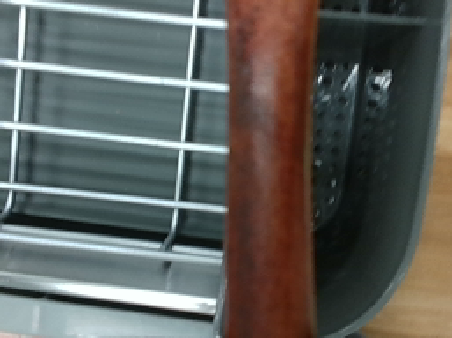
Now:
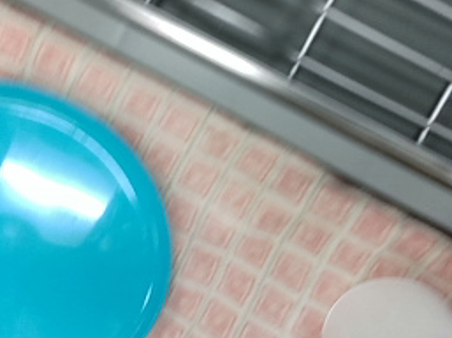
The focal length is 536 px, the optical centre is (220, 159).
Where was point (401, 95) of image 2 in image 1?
[146, 177]
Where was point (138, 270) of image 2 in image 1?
out of view
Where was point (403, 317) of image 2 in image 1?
out of view
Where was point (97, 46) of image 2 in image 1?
out of view
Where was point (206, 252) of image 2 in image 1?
out of view
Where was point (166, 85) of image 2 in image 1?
out of view
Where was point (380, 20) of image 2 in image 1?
[91, 108]
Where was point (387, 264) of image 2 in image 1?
out of view
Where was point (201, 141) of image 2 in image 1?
out of view
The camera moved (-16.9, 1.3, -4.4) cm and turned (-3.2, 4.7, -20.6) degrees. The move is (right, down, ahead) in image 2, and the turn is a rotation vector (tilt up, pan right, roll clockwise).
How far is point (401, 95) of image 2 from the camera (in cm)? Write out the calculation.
Match in image 1: (146, 177)
Lens distortion: small
Corrected for the turn = (146, 177) rotated by (3.2, -4.7, 20.6) degrees = (105, 112)
Disparity in x = 105 - 401 = -296 px
Pixels from centre = 105 - 220 = -115 px
Depth = (focal length * move right - pixels from centre * move ahead) / disparity = (536 * (-16.9) - (-115) * (-4.4)) / (-296) = (-9058.4 - 506) / (-296) = -9564.4 / (-296) = 32.3 cm
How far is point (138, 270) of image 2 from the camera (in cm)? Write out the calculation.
Match in image 1: out of view, so can't triangulate
Depth by eye ≈ 28.1 cm
